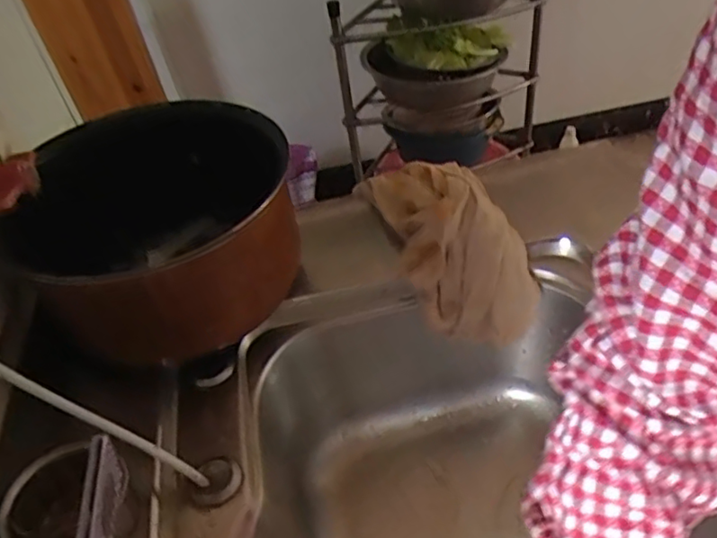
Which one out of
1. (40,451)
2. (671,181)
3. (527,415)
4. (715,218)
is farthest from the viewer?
(527,415)

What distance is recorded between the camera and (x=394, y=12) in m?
1.389

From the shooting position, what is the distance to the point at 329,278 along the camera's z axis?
57.3cm

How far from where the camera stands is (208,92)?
1.599 meters

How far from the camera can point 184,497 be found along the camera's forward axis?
44.2 centimetres

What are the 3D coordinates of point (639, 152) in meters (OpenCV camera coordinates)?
(0.917, -0.381, 1.927)

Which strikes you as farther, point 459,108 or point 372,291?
point 459,108

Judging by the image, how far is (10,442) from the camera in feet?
1.330

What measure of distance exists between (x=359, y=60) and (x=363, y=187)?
83.1 centimetres

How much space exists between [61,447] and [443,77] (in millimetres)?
1128

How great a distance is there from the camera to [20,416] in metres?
0.408

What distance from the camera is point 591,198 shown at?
194.1 centimetres

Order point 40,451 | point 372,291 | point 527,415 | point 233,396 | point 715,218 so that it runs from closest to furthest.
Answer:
point 715,218 < point 40,451 < point 233,396 < point 372,291 < point 527,415

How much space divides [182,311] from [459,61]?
1074 mm

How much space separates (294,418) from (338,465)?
0.219 ft

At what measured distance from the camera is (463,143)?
1.427 m

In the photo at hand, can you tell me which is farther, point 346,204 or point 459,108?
point 459,108

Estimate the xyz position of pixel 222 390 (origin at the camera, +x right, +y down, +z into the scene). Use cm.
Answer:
(-11.2, 10.1, 51.4)

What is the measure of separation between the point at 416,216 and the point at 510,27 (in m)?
0.968

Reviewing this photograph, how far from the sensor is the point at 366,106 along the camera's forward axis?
1.473 m

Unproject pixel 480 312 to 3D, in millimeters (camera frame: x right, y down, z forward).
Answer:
(112, 40, 551)

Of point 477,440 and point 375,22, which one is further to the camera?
point 375,22

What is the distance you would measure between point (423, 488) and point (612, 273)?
1.229ft
